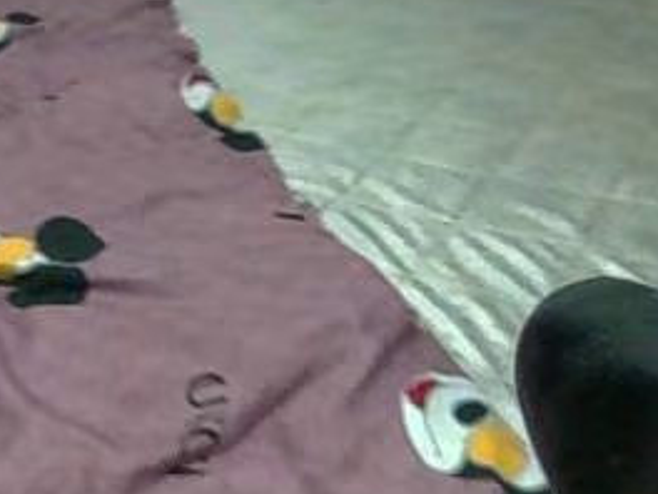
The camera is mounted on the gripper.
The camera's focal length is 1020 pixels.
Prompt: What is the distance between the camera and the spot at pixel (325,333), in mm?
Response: It's 613 mm away.

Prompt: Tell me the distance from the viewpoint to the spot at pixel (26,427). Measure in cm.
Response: 52.3 cm from the camera.

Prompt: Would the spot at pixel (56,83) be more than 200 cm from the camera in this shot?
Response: No

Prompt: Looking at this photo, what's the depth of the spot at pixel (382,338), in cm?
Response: Approximately 61.8 cm.

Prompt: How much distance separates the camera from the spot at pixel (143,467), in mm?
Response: Estimated at 497 mm.

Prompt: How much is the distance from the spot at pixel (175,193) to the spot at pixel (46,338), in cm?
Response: About 20.7 cm apart.

